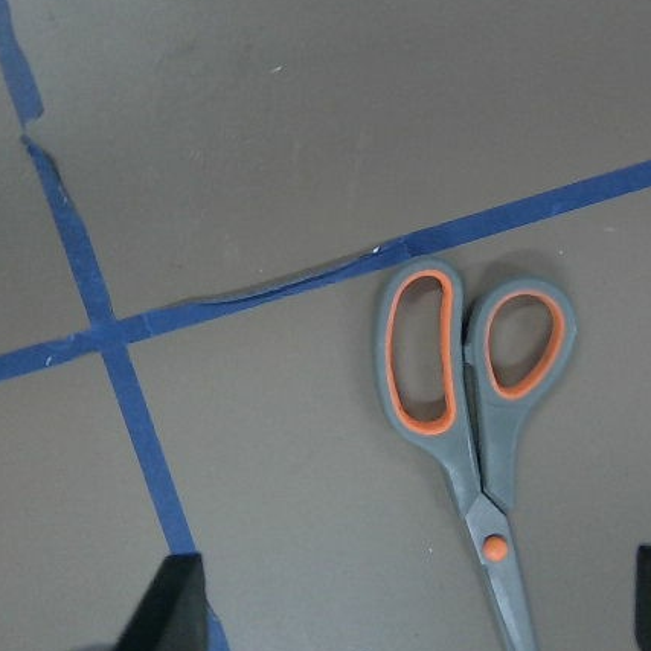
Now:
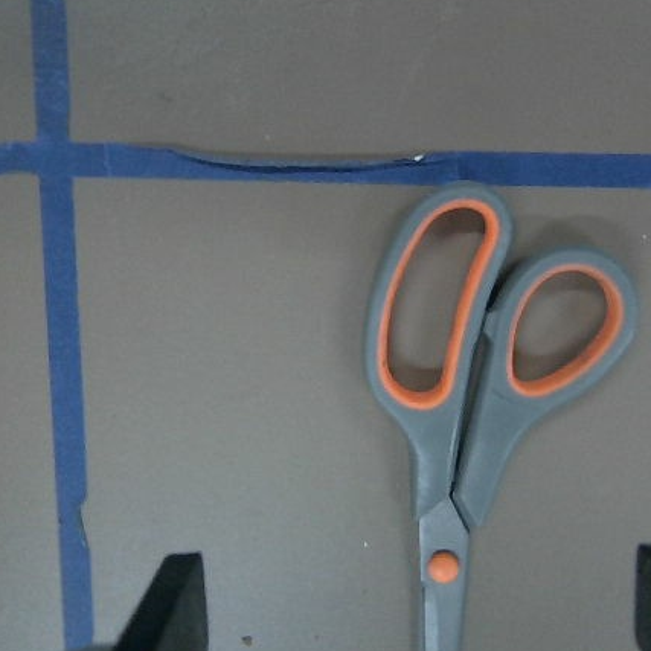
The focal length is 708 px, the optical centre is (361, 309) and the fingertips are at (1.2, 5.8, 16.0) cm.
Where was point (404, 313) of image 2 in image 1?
[403, 366]
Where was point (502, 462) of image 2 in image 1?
[512, 454]
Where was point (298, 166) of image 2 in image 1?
[290, 284]
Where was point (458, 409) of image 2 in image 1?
[466, 424]
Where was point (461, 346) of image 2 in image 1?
[452, 378]
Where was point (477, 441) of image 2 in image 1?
[489, 444]
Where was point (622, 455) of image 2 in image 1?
[601, 418]
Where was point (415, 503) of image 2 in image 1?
[457, 505]
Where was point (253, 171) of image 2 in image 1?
[257, 298]
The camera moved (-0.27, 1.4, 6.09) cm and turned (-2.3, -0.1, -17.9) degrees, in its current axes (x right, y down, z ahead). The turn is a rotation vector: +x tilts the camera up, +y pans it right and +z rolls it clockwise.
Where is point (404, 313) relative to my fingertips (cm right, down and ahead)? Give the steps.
Match in image 1: (403, 366)
Lens distortion: small
Without the rotation = (403, 366) rotated by (2.3, 0.1, 17.9) degrees = (389, 348)
Disparity in y = 348 - 313 = 35 px
Pixels from centre = 348 - 309 = 39 px
Depth = (focal length * move down - pixels from centre * move ahead) / disparity = (708 * 1.4 - 39 * 6.09) / 35 = (991.2 - 237.51) / 35 = 753.69 / 35 = 21.5 cm
Right of the camera = (x - centre x) * depth / focal length = (404 - 361) * 21.5 / 708 = 1.3 cm
Down from the camera = (y - centre y) * depth / focal length = (313 - 309) * 21.5 / 708 = 0.1 cm
From the fingertips = (right, down, depth) - fingertips = (1.3, 0.1, 21.5) - (1.2, 5.8, 16.0) = (0.1, -5.7, 5.5) cm
Between the fingers? no
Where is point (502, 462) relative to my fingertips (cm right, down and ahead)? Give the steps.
Match in image 1: (512, 454)
Lens distortion: small
Without the rotation = (512, 454) rotated by (2.3, 0.1, 17.9) degrees = (465, 464)
Disparity in x = 465 - 502 = -37 px
Pixels from centre = 465 - 361 = 104 px
Depth = (focal length * move right - pixels from centre * move ahead) / disparity = (708 * (-0.27) - 104 * 6.09) / (-37) = (-191.16 - 633.36) / (-37) = -824.52 / (-37) = 22.3 cm
Right of the camera = (x - centre x) * depth / focal length = (502 - 361) * 22.3 / 708 = 4.4 cm
Down from the camera = (y - centre y) * depth / focal length = (462 - 309) * 22.3 / 708 = 4.8 cm
From the fingertips = (right, down, depth) - fingertips = (4.4, 4.8, 22.3) - (1.2, 5.8, 16.0) = (3.2, -1.0, 6.3) cm
Between the fingers? no
